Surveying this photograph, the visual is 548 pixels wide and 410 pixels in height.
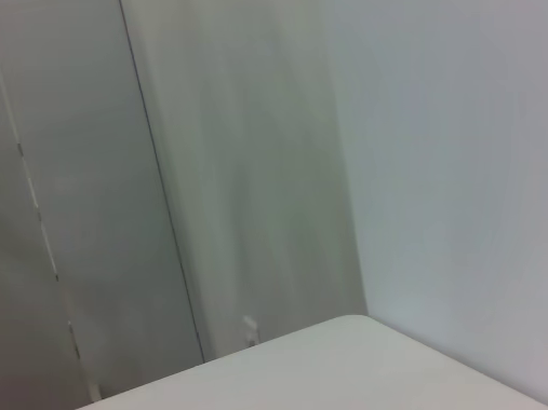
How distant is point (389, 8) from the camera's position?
1.978 ft

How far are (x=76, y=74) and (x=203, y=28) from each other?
58.7 cm

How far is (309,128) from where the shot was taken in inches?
37.40

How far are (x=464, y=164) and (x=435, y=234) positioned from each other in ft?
0.290

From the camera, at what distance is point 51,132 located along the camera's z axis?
66.56 inches

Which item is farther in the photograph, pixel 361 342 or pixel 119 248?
pixel 119 248

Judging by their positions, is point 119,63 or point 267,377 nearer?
point 267,377

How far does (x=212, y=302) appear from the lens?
1.648 m

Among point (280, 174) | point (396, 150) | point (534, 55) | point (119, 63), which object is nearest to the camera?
point (534, 55)

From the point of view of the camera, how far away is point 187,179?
1.562 m

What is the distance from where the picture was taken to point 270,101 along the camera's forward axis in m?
1.046

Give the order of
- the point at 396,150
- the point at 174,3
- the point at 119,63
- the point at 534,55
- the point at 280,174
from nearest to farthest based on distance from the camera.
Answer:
the point at 534,55, the point at 396,150, the point at 280,174, the point at 174,3, the point at 119,63

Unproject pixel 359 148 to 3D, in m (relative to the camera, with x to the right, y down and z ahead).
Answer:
(0.093, -0.062, 0.710)

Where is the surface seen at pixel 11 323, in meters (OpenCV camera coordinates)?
(-0.696, 0.314, 1.746)

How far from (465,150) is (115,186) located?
1.329 meters

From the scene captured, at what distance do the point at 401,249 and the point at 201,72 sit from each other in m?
0.750

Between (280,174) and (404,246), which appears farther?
(280,174)

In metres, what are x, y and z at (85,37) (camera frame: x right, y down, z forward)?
(-0.477, -0.427, 1.679)

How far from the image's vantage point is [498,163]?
1.695 feet

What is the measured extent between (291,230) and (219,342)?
687 mm

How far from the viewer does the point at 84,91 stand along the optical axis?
1694mm

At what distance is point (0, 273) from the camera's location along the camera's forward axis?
5.639 feet

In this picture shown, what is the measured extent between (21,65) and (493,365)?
144.0cm
